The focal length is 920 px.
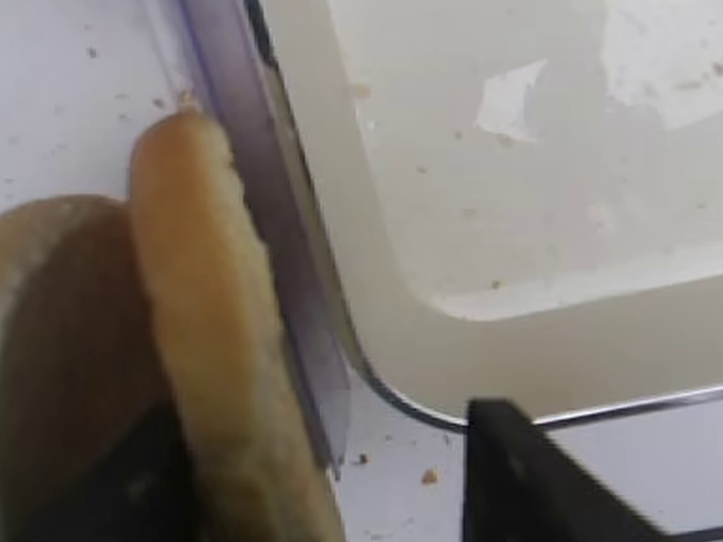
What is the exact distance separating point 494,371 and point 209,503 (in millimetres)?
86

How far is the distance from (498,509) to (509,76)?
8.9 centimetres

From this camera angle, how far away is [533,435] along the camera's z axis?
0.106 metres

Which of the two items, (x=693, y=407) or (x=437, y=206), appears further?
(x=693, y=407)

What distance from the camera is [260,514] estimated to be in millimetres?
106

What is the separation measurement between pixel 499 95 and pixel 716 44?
0.124ft

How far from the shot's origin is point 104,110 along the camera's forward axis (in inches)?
6.71

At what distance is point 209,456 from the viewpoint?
0.342 feet

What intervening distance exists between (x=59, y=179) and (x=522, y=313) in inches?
3.77

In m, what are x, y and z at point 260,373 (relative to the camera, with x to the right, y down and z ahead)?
(-0.012, 0.012, 0.105)

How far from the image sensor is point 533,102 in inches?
6.63

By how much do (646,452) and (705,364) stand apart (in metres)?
0.044

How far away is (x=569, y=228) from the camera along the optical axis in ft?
0.593

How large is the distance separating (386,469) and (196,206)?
115mm

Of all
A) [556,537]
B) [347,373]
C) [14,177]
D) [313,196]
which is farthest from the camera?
[347,373]

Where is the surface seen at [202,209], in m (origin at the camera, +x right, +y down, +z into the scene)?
(-0.020, -0.008, 0.115)

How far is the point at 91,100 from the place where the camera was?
169 millimetres

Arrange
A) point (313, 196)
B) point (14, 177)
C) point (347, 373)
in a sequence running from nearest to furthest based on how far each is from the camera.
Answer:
point (313, 196) < point (14, 177) < point (347, 373)

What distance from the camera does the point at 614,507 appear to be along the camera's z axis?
0.295 ft

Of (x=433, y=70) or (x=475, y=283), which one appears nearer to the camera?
(x=433, y=70)

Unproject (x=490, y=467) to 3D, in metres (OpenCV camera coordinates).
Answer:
(0.014, 0.022, 0.104)

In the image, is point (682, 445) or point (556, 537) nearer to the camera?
point (556, 537)

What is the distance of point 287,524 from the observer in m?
0.108
